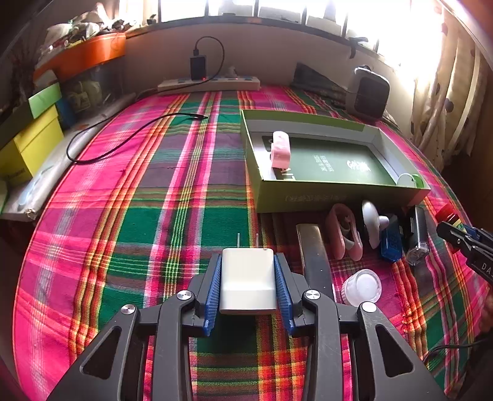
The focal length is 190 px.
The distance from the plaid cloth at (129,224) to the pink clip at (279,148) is 6 inches.
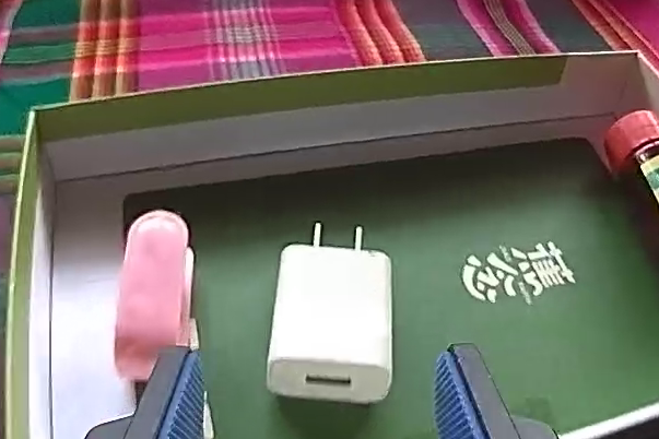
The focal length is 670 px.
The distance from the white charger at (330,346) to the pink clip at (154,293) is 2 inches.
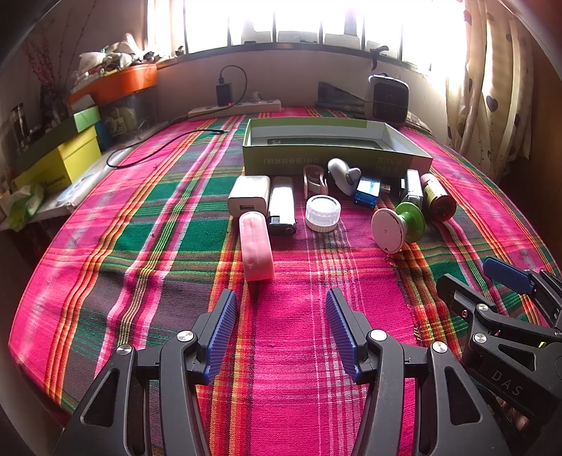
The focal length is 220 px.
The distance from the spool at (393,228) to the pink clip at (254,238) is 4 inches.
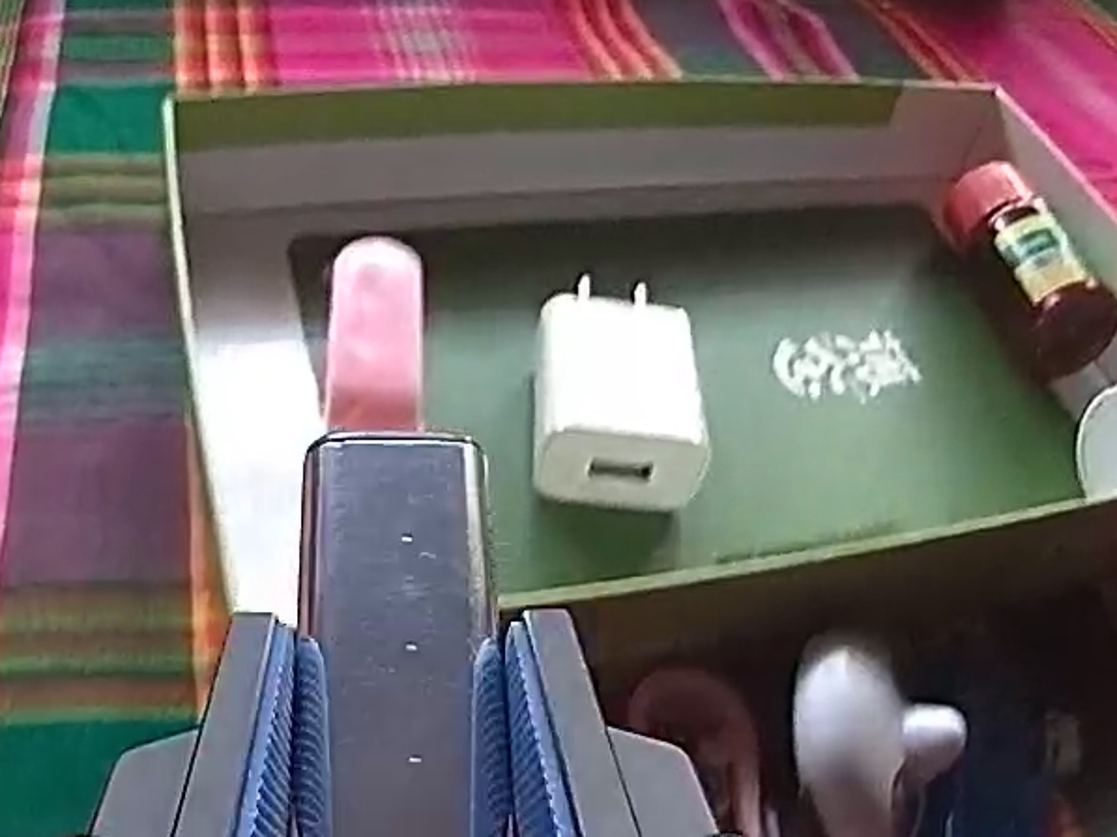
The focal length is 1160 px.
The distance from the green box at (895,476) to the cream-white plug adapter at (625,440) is 3 inches.
